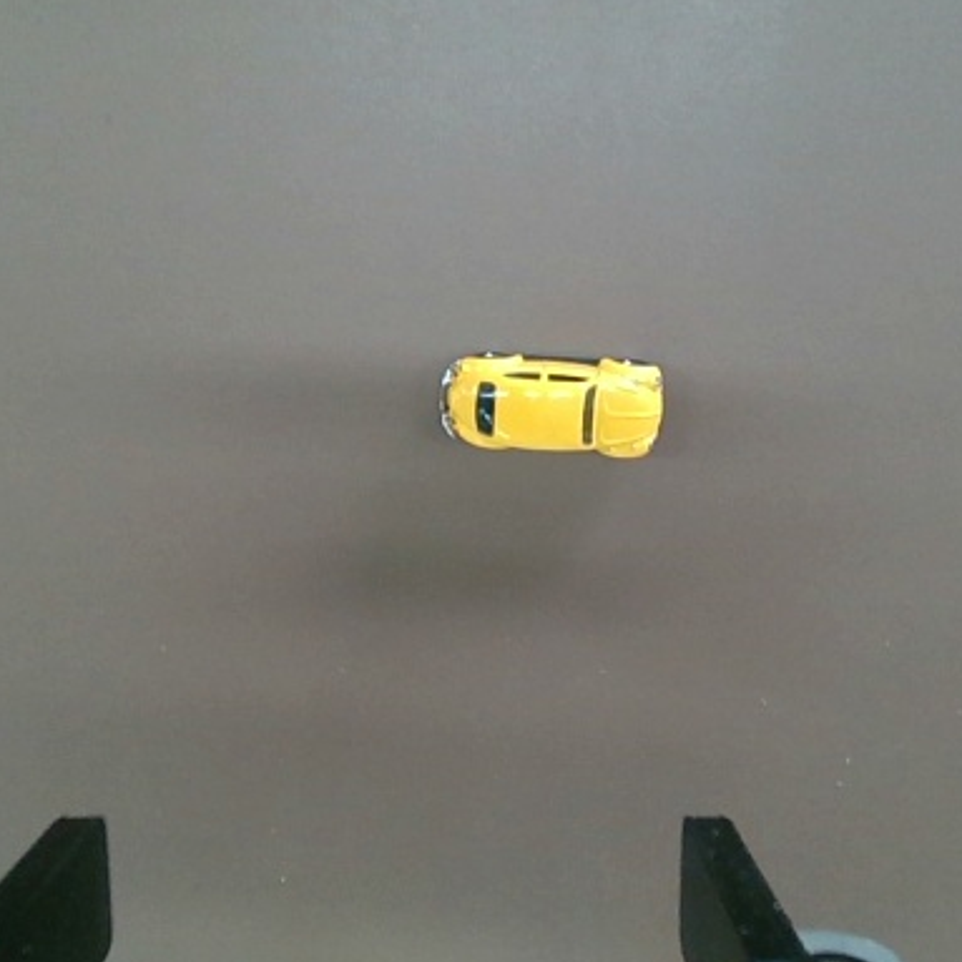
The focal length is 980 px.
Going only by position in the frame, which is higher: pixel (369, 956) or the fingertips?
The fingertips.
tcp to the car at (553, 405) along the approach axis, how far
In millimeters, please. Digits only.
313
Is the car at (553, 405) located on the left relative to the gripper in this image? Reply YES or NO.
NO.
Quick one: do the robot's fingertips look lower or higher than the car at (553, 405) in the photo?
Lower.
